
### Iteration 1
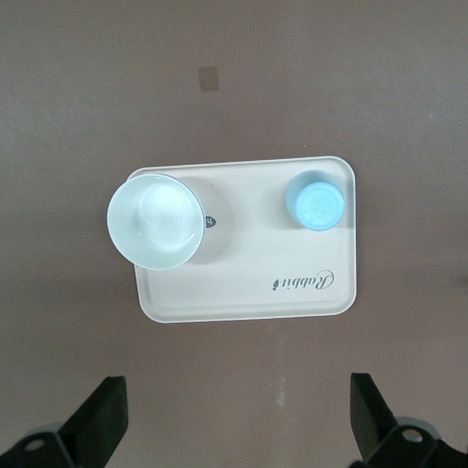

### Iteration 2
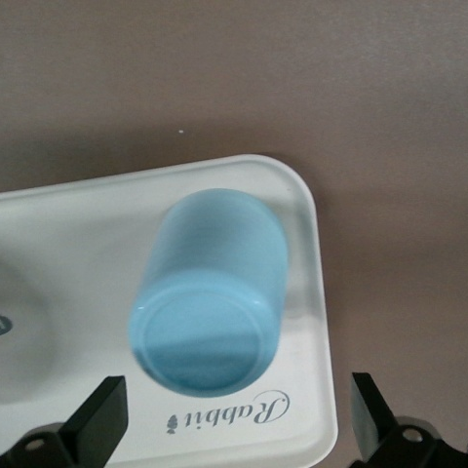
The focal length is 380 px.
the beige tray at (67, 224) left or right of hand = left
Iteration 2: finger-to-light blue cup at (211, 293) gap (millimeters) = 56
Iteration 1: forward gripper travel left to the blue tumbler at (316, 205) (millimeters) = 269
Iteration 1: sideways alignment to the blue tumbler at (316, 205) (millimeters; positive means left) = -68
